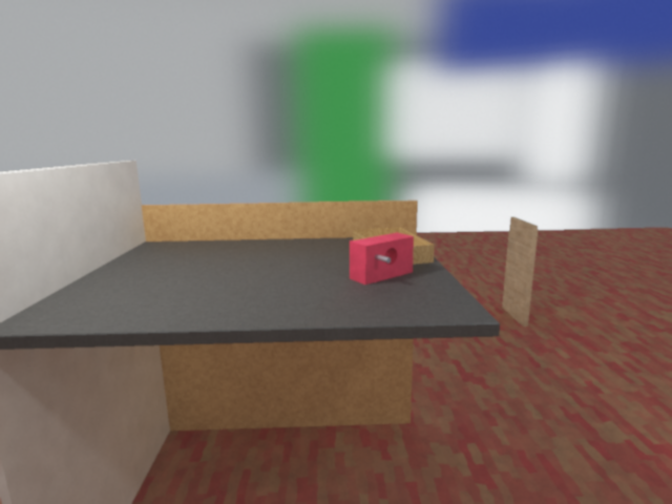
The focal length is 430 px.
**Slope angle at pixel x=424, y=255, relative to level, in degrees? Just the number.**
90

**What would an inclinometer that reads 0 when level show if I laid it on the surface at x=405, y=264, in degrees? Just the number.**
90

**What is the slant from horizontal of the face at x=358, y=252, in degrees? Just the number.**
90

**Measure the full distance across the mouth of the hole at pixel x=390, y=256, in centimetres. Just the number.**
5

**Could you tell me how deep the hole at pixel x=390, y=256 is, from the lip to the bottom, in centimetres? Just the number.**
3

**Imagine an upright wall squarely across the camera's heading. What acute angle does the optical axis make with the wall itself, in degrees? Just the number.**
76

